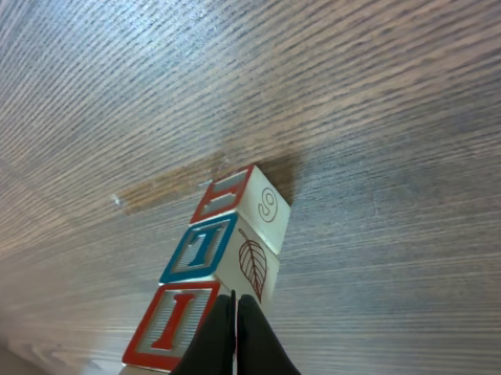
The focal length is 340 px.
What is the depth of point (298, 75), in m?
0.12
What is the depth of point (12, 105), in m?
0.18
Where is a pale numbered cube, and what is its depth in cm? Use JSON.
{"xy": [242, 193], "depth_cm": 13.8}
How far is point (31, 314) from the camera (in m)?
0.45
